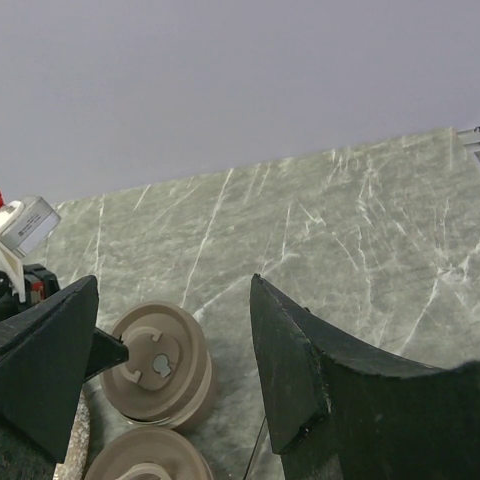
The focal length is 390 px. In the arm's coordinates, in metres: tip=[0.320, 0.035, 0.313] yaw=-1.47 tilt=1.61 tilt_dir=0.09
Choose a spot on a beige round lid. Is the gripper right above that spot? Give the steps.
Beige round lid: at (150, 387)
Where the gripper would land: (290, 466)
Offset right in the image: about -0.113 m
Offset up in the image: about 0.061 m
Image right, in the arm's axes = (cos(yaw), sin(yaw)) = (cos(-1.47), sin(-1.47)) = (0.101, -0.995)
Image up, in the arm's axes = (-sin(yaw), cos(yaw)) = (0.995, 0.101)
Move = offset right * image right + offset up * image up = -0.113 * (0.101, -0.995) + 0.061 * (0.995, 0.101) = (0.049, 0.119) m
Target = tip + move = (0.320, 0.035) + (0.049, 0.119) = (0.369, 0.154) m
Distance to move = sqrt(0.049^2 + 0.119^2) = 0.129 m
Lined up (within 0.02 m)? 0.129 >= 0.02, so no
